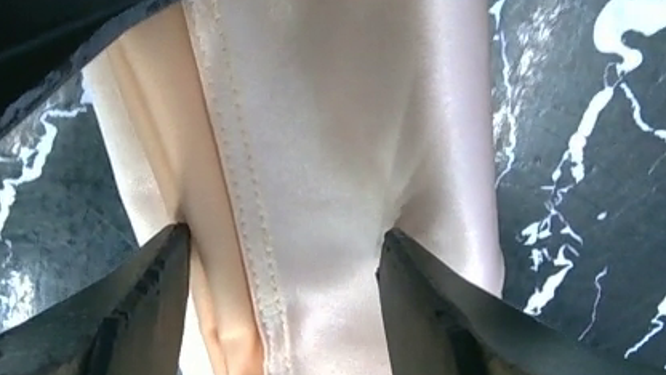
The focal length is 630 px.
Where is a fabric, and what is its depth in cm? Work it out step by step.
Pixel: (296, 111)
Opposite edges: (110, 159), (489, 145)
Size in the image = √((489 - 110)² + (159 - 145)²) = 379 px
Actual size ≈ 8.6 cm
Distance = focal length · actual size / size in the image = 630 · 8.6 / 379 = 14.3 cm
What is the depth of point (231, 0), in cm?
12.5
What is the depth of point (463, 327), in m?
0.088
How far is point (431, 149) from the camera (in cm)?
13.5
